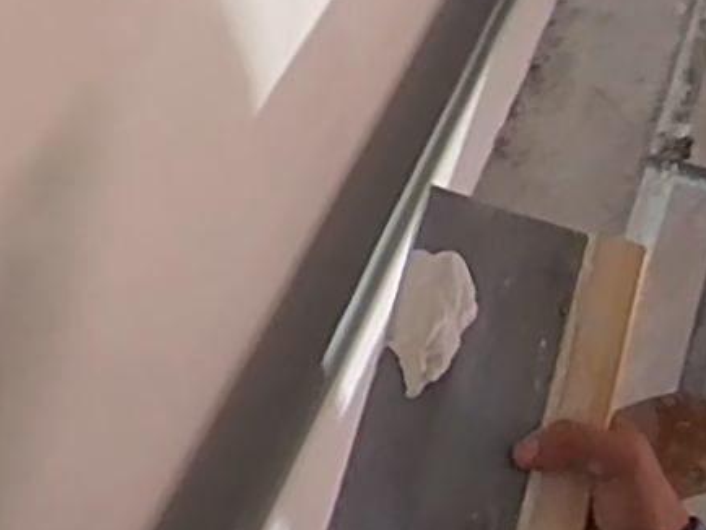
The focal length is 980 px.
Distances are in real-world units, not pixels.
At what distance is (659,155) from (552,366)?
5.383 ft

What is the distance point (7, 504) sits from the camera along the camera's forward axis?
56.3 centimetres

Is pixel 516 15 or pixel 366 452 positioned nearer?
pixel 366 452

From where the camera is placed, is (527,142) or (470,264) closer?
(470,264)

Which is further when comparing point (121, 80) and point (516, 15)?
point (516, 15)

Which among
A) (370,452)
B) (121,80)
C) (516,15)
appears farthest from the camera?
(516,15)

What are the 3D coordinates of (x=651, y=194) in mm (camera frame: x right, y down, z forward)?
(665, -158, 2148)

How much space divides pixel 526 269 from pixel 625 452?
10.1cm

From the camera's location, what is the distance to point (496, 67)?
58.48 inches

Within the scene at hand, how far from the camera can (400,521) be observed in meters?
0.451

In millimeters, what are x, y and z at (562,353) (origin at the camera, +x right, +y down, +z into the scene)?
(102, 43, 471)

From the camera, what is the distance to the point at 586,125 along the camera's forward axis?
964mm

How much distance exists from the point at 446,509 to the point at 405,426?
43 millimetres

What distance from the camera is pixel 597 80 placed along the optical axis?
98.5cm

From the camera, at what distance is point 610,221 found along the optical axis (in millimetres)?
897

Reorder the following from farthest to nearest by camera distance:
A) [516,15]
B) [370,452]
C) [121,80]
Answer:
[516,15]
[121,80]
[370,452]

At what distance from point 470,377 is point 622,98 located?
23.54 inches

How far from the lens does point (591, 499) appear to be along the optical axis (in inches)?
17.64

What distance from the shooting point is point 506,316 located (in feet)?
1.555

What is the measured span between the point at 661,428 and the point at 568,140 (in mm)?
768

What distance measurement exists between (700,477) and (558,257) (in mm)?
1207

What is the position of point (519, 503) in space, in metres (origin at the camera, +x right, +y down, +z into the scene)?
(0.079, 0.113, 0.455)

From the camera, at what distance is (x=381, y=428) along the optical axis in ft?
1.506
